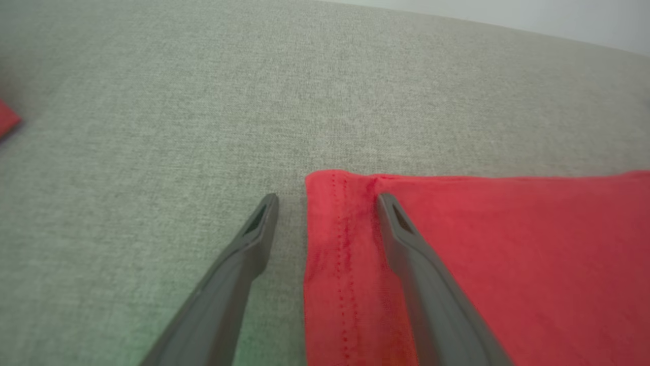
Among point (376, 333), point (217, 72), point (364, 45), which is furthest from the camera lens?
point (364, 45)

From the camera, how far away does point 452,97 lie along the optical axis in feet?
0.495

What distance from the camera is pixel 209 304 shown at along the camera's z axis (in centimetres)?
6.2

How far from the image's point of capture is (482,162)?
0.127 meters

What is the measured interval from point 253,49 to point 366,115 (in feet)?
0.280

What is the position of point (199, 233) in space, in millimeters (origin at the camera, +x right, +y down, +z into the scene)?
(-49, 15, 95)

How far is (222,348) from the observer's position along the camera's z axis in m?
0.060

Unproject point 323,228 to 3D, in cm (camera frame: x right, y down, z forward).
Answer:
(-0.1, 1.4, 10.0)

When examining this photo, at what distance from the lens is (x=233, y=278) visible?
69mm

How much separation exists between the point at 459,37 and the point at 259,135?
192 mm

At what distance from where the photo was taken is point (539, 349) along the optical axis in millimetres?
88

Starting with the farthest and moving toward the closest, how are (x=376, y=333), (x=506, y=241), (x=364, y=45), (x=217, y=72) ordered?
(x=364, y=45) > (x=217, y=72) > (x=506, y=241) > (x=376, y=333)

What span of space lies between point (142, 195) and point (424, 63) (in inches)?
7.19

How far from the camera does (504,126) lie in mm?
143

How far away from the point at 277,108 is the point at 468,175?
10.3 cm

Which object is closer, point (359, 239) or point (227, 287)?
point (227, 287)

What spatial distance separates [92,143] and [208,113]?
0.174 ft

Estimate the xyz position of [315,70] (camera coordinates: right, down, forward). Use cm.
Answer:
(-0.6, -7.5, 14.8)

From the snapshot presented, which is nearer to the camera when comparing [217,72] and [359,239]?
[359,239]

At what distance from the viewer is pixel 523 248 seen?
106 mm

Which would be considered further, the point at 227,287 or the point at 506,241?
the point at 506,241

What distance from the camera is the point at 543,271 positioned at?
10.2cm
